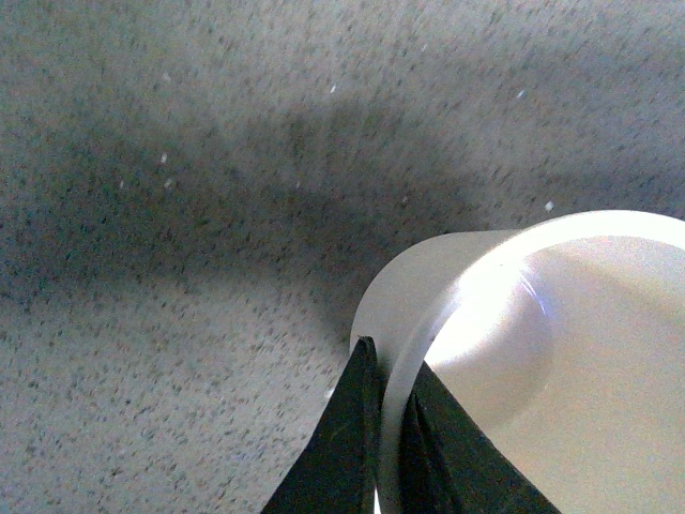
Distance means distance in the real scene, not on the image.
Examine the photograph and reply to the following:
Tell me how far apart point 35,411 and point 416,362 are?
0.183 meters

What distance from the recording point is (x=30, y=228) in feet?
0.602

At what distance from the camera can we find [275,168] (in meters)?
0.195

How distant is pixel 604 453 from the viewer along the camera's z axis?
131 mm

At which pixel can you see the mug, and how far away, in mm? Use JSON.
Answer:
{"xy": [557, 354], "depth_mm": 163}

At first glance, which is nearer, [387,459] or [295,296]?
[387,459]

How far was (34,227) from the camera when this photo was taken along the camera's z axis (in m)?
0.184

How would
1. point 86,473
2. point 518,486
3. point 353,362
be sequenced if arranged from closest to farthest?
point 518,486 < point 353,362 < point 86,473

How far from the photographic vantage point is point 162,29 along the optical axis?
196 millimetres

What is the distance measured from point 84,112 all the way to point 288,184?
96 millimetres

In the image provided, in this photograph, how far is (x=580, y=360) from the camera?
15.2 centimetres

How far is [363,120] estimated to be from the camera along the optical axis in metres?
0.201

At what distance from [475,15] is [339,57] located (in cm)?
7.3

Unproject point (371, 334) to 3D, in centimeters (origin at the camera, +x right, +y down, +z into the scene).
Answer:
(0.8, 1.9, 11.7)

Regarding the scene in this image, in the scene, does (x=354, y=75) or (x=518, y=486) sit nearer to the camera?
(x=518, y=486)

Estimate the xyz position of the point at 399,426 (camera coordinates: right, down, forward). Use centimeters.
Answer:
(1.1, 3.0, 7.7)

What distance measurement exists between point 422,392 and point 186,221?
146 mm

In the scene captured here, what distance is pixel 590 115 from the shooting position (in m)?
0.214
